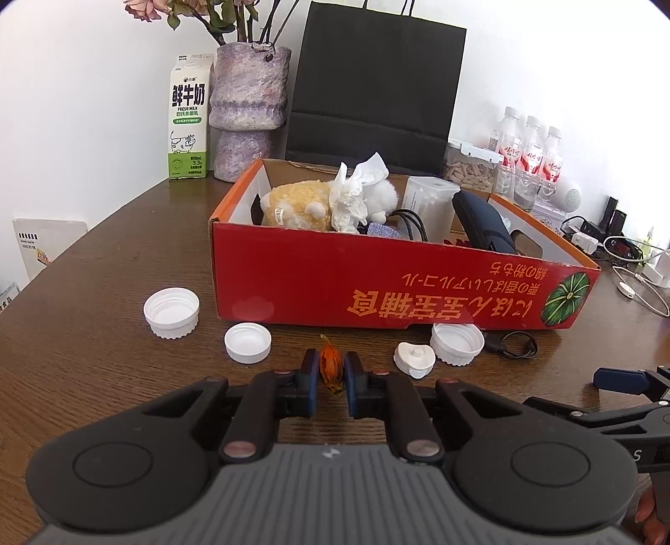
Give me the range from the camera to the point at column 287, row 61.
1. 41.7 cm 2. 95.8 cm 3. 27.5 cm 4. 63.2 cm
1.

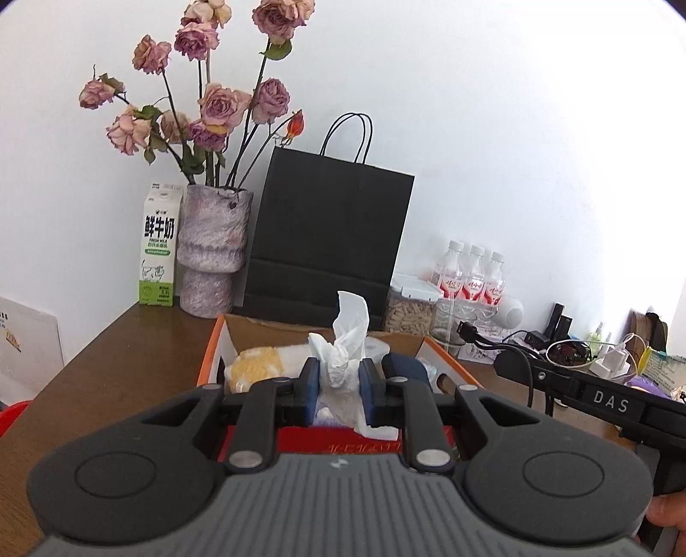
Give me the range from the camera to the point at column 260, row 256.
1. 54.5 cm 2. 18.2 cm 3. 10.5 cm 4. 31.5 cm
1.

